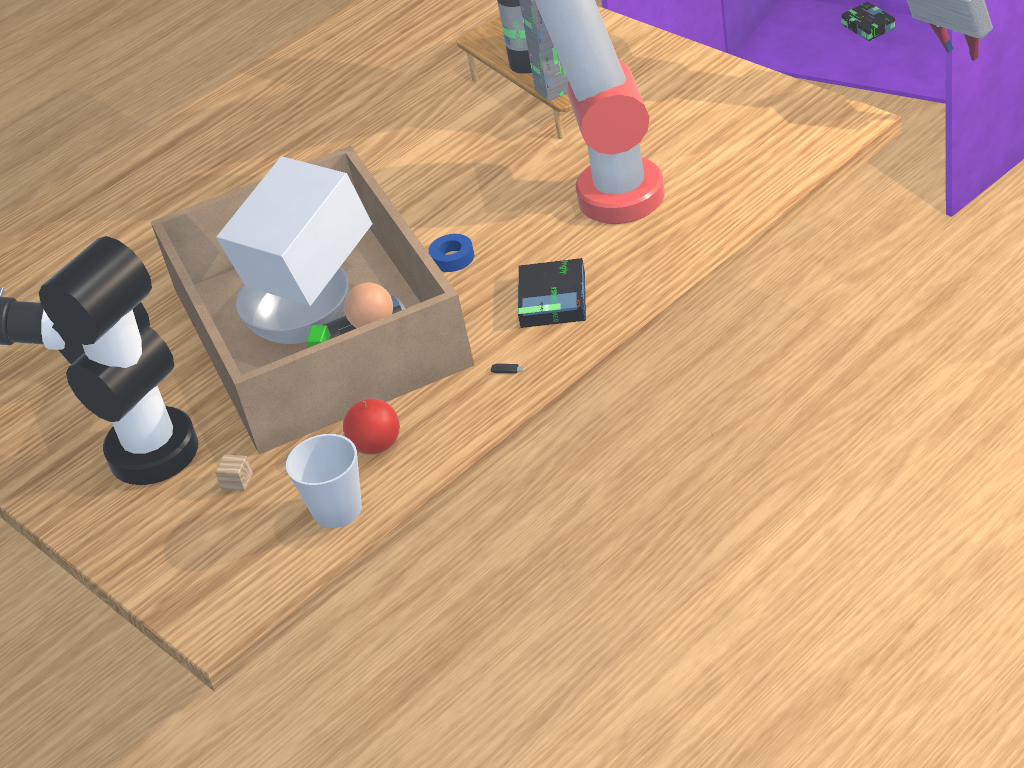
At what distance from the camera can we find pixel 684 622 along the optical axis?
2.848 m

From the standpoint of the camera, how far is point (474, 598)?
2.954 meters

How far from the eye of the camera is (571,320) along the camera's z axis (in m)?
2.412

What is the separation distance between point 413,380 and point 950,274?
138.2 cm

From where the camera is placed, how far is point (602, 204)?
2540 mm

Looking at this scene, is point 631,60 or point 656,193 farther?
point 631,60

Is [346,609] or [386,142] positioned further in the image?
[346,609]

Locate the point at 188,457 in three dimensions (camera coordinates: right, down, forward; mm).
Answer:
(-408, 93, 2318)

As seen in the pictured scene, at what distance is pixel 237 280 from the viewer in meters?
2.595

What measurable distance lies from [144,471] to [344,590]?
780mm

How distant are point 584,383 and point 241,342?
484mm

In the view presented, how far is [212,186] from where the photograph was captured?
2.787 metres

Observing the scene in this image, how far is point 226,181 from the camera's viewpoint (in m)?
2.791

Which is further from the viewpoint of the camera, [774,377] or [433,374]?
[774,377]

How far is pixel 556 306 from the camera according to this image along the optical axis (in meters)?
2.404

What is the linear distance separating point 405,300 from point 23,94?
7.255 feet

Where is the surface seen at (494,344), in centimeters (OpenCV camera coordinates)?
(-2.3, -5.2, 240.7)

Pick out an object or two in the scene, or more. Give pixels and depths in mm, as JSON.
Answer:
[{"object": "box", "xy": [551, 293], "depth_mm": 2426}]
